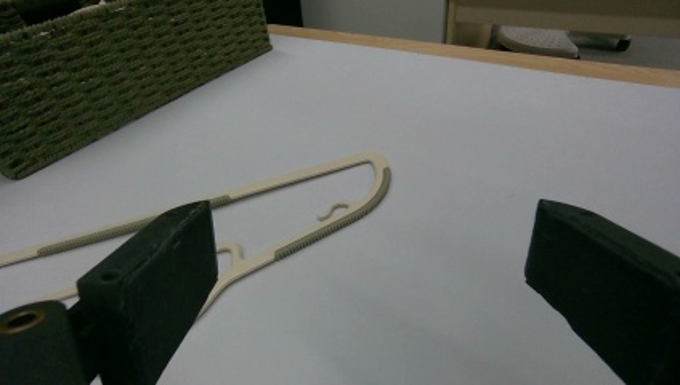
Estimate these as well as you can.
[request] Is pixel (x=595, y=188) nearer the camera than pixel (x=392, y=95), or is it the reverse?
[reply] pixel (x=595, y=188)
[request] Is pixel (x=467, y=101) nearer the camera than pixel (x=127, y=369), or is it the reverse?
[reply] pixel (x=127, y=369)
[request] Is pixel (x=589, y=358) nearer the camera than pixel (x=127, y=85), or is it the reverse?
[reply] pixel (x=589, y=358)
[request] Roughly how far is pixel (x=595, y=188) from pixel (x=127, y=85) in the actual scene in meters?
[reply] 0.471 m
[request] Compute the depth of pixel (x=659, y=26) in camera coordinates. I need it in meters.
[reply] 1.080 m
